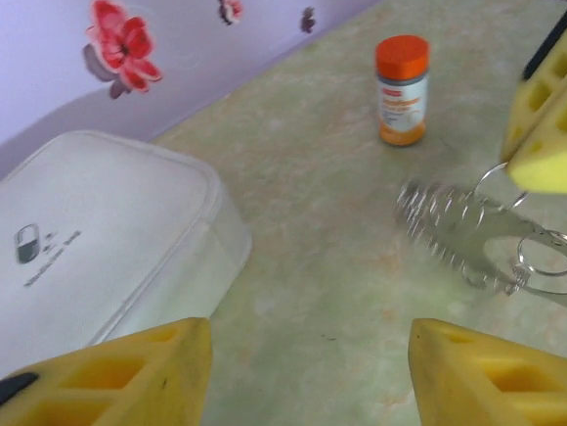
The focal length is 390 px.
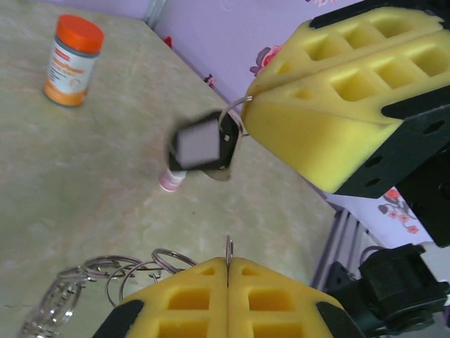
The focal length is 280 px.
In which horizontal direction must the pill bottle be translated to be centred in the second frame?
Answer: Right
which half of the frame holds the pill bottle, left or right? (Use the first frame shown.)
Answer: Right
